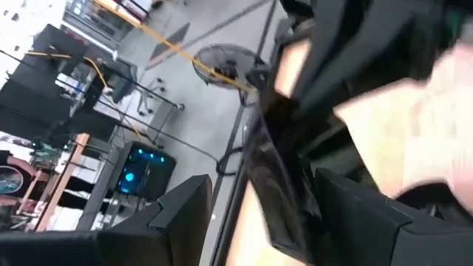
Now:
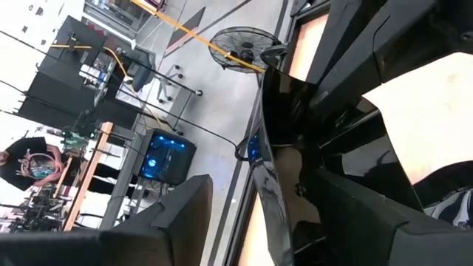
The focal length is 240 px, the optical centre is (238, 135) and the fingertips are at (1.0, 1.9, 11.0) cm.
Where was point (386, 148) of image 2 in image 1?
[355, 162]
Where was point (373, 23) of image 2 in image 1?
[343, 58]
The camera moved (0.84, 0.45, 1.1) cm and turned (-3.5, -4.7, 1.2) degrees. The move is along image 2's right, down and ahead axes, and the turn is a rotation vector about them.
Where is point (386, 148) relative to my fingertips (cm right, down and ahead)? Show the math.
In image 1: (355, 162)
Lens distortion: small
Without the rotation = (355, 162) rotated by (3.5, 4.7, -1.2) degrees = (380, 145)
Parallax in x = 380 - 386 = -6 px, too small to triangulate
Depth ≈ 12.0 cm
Right of the camera = (x - centre x) · depth / focal length = (386 - 238) · 12.0 / 240 = 7.4 cm
Down from the camera = (y - centre y) · depth / focal length = (148 - 135) · 12.0 / 240 = 0.7 cm
From the fingertips = (right, down, depth) - fingertips = (7.4, 0.7, 12.0) - (1.0, 1.9, 11.0) = (6.4, -1.2, 1.0) cm
Between the fingers? no
